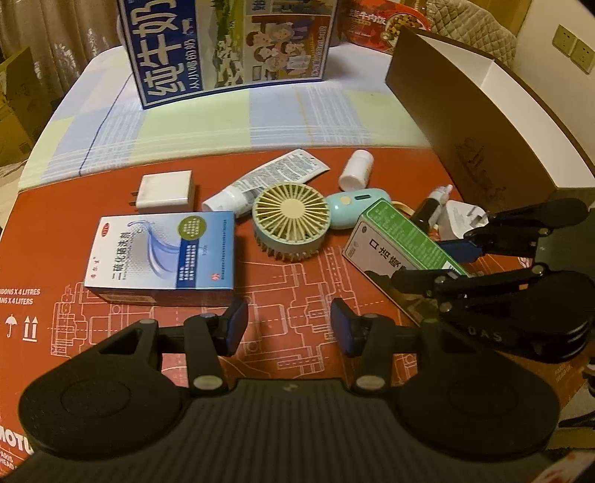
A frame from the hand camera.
The distance from the camera to the surface at (179, 53) is 27.4 centimeters.
The distance from the camera to the surface at (152, 246) is 18.4 centimeters.
The distance from the camera to the surface at (92, 72) is 39.1 centimeters.
The distance from the camera to the surface at (464, 80) is 23.4 centimeters.
The distance from the camera to the surface at (120, 165) is 27.3 centimeters.
The distance from the camera to the surface at (460, 166) is 28.4 centimeters.
The surface at (460, 166) and the surface at (92, 72) are 67.8 centimeters apart.
The distance between the lens and the surface at (134, 85) is 35.9 centimeters.
